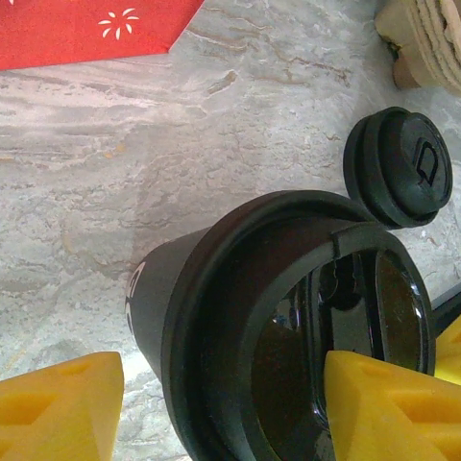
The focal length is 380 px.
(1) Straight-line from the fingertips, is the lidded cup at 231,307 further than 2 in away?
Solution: No.
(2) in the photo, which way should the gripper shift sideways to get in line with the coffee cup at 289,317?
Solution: Right.
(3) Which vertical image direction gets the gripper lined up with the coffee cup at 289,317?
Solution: Up.
